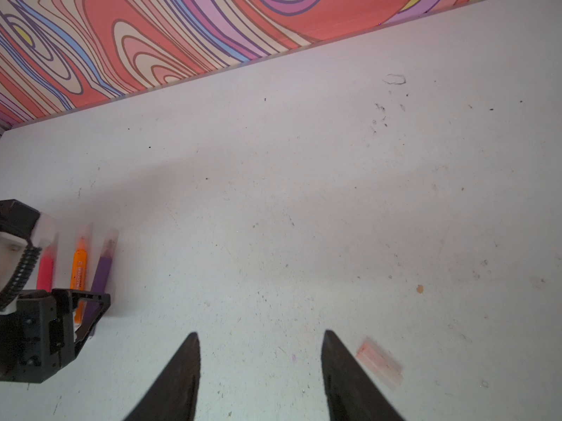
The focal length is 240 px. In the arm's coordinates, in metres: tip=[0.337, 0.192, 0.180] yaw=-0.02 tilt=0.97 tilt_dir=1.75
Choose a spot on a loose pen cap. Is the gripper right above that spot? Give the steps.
Loose pen cap: pixel (379, 360)
Spot straight below the gripper: (298, 340)
Error right in the image ≈ 0.072 m
Error up in the image ≈ -0.017 m
Image right, in the arm's axes = (cos(yaw), sin(yaw)) = (cos(-0.02), sin(-0.02)) = (1.000, -0.020)
Image up, in the arm's axes = (-sin(yaw), cos(yaw)) = (0.020, 1.000)
Move = error right * image right + error up * image up = 0.072 * (1.000, -0.020) + (-0.017) * (0.020, 1.000) = (0.072, -0.018) m
Goal = tip + move = (0.337, 0.192) + (0.072, -0.018) = (0.409, 0.174) m
Length of the move = sqrt(0.072^2 + (-0.018)^2) = 0.074 m
Lined up (within 0.02 m)? 0.074 >= 0.02, so no
